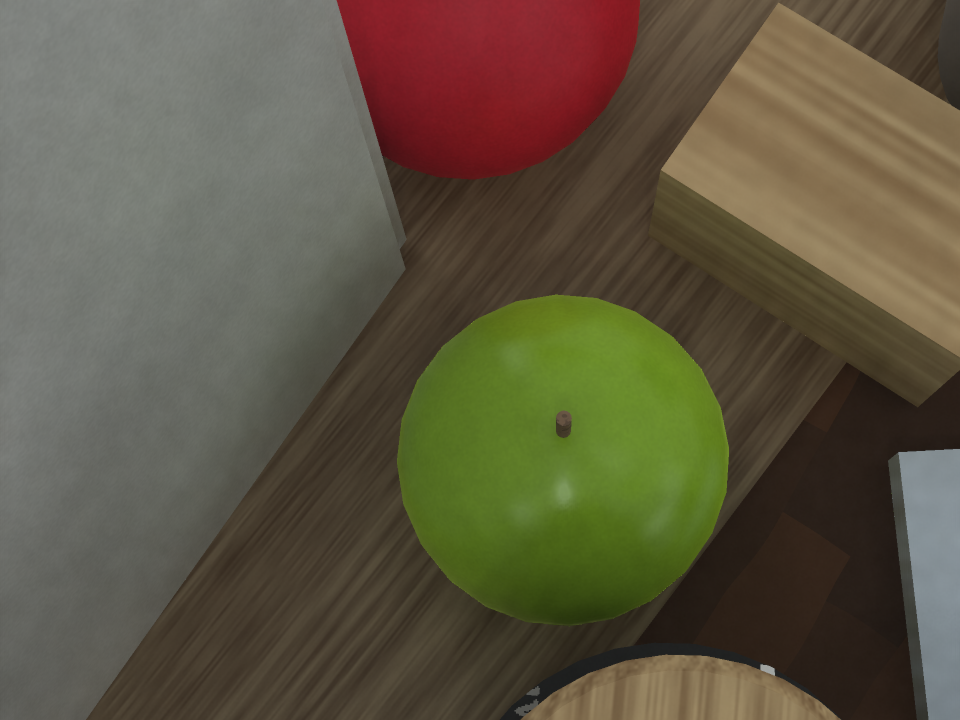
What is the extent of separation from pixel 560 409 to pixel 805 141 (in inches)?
2.83

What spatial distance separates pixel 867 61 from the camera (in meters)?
0.287

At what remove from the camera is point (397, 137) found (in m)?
0.286

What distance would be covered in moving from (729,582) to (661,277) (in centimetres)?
6.3

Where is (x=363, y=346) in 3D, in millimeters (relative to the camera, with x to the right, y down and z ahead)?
(-24, -3, 319)

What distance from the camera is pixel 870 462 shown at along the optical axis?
310 mm

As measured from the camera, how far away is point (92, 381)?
20.9 centimetres

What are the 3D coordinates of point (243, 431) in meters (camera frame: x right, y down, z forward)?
(-0.044, 0.013, 0.286)

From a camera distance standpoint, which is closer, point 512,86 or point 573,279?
point 512,86

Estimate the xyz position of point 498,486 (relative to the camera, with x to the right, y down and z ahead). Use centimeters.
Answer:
(0.3, 2.1, 25.7)

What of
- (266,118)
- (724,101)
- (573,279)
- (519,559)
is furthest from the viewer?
(573,279)

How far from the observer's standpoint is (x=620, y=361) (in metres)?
0.262

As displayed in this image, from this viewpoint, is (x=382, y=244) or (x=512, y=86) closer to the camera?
(x=512, y=86)

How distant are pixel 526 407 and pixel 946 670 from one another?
100 mm

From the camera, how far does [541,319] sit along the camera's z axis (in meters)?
0.269

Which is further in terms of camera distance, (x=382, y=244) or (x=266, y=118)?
(x=382, y=244)

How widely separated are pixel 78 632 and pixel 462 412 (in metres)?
0.077

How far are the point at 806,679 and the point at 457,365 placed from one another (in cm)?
9.6

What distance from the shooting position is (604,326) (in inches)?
10.53

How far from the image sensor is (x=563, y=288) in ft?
1.049

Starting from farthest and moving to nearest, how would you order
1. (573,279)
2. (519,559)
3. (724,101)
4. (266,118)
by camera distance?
(573,279), (724,101), (519,559), (266,118)

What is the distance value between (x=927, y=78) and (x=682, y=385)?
10.6 centimetres

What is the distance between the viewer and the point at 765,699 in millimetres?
188
